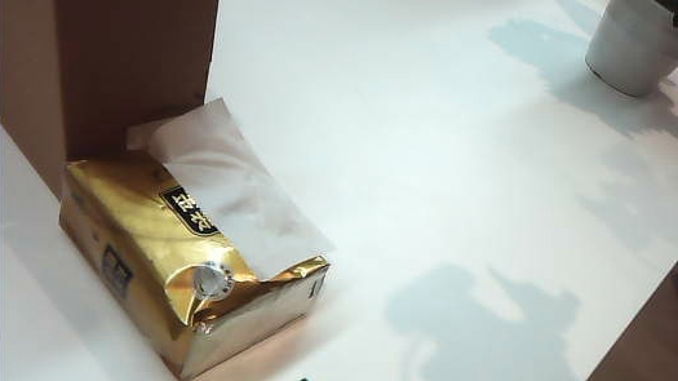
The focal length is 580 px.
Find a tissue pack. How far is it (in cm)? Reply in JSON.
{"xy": [181, 280], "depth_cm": 32.2}
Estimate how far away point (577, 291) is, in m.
0.549
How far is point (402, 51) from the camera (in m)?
0.706
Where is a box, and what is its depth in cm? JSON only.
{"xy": [106, 29], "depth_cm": 30.4}
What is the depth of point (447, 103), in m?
0.670
